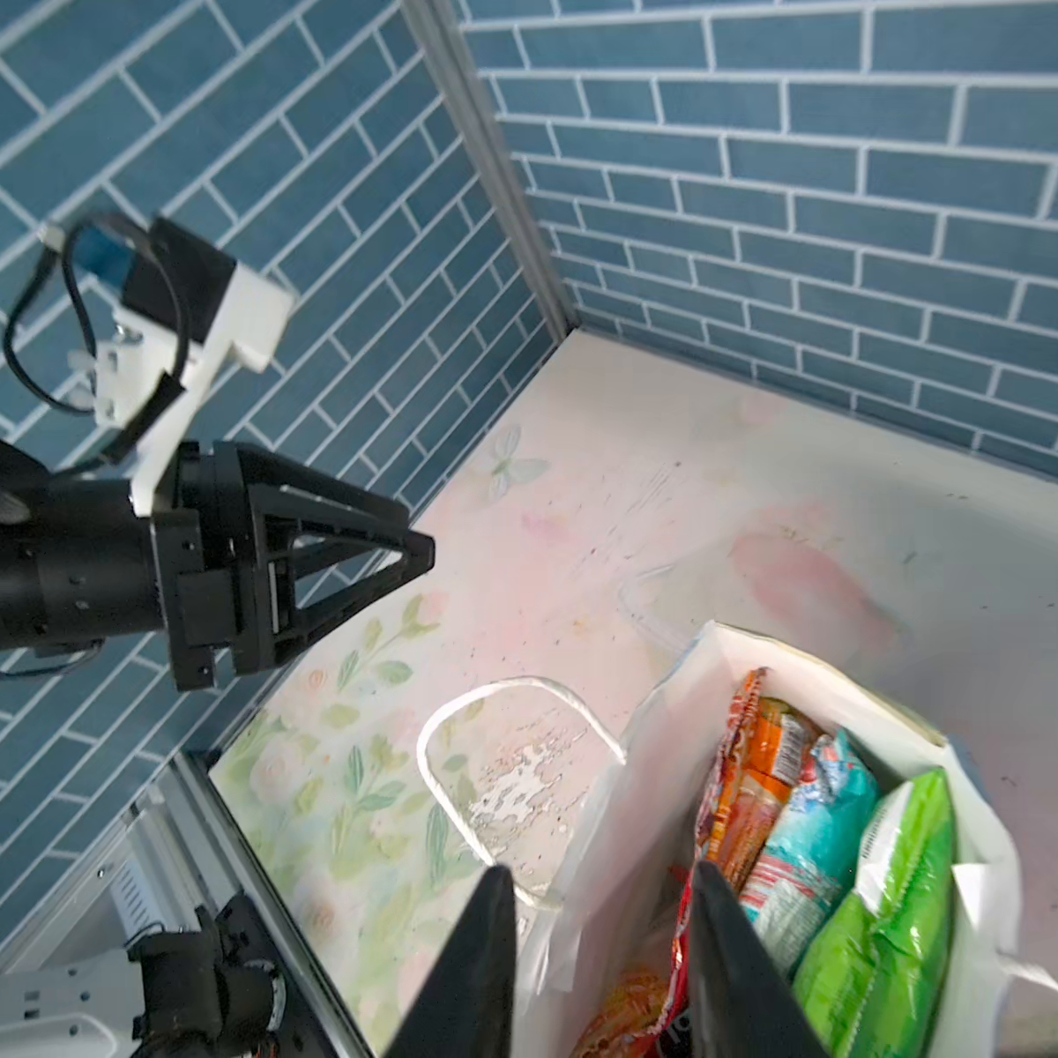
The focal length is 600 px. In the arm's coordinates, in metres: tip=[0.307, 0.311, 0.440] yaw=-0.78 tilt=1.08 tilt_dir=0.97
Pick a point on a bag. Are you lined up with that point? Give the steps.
Bag: pixel (626, 846)
Spot straight below the gripper: (767, 958)
Error right in the picture ~ -0.050 m
Error up in the picture ~ 0.041 m
Picture right, in the arm's axes = (cos(yaw), sin(yaw)) = (cos(-0.78), sin(-0.78)) = (0.711, -0.703)
Picture up, in the arm's axes = (-sin(yaw), cos(yaw)) = (0.703, 0.711)
Move = error right * picture right + error up * picture up = -0.050 * (0.711, -0.703) + 0.041 * (0.703, 0.711) = (-0.007, 0.064) m
Goal = tip + move = (0.307, 0.311) + (-0.007, 0.064) = (0.300, 0.375) m
Distance to move = sqrt((-0.007)**2 + 0.064**2) = 0.064 m
Lined up (within 0.02 m)? 0.064 >= 0.02, so no
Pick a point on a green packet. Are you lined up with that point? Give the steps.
Green packet: pixel (868, 982)
Spot straight below the gripper: (767, 958)
Error right in the picture ~ 0.054 m
Error up in the picture ~ -0.013 m
Picture right, in the arm's axes = (cos(yaw), sin(yaw)) = (cos(-0.78), sin(-0.78)) = (0.711, -0.703)
Picture up, in the arm's axes = (-sin(yaw), cos(yaw)) = (0.703, 0.711)
Move = error right * picture right + error up * picture up = 0.054 * (0.711, -0.703) + (-0.013) * (0.703, 0.711) = (0.029, -0.047) m
Goal = tip + move = (0.307, 0.311) + (0.029, -0.047) = (0.336, 0.264) m
Distance to move = sqrt(0.029**2 + (-0.047)**2) = 0.055 m
Lined up (within 0.02 m)? 0.055 >= 0.02, so no
